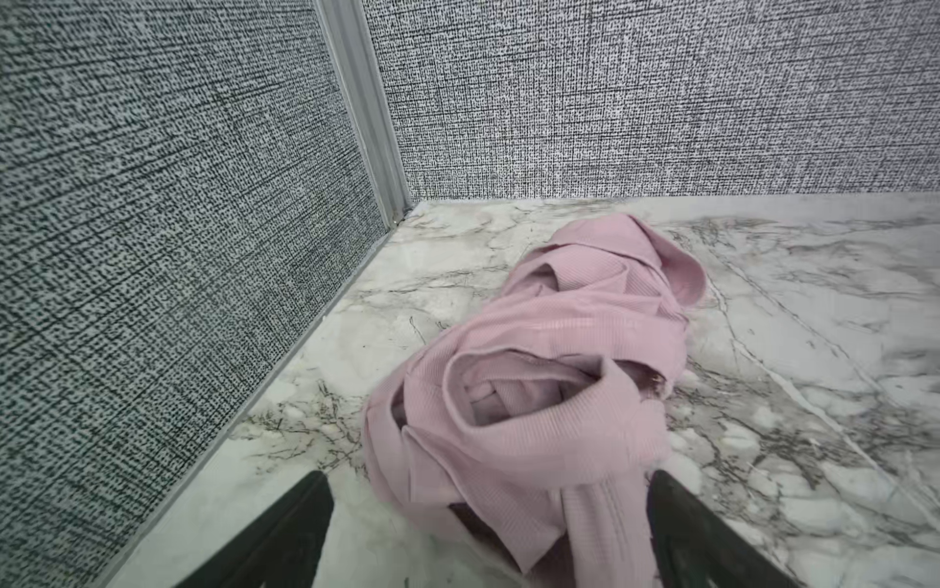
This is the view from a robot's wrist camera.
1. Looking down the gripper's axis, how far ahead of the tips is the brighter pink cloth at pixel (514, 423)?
Along the tool axis, the brighter pink cloth sits beyond the tool tip by 1.8in.
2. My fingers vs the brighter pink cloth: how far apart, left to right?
The left/right displacement of the brighter pink cloth relative to the tool tip is 0.6in to the right.
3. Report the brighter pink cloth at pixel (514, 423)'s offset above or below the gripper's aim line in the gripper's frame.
The up/down offset of the brighter pink cloth at pixel (514, 423) from the tool axis, in the gripper frame, is 0.8in down.
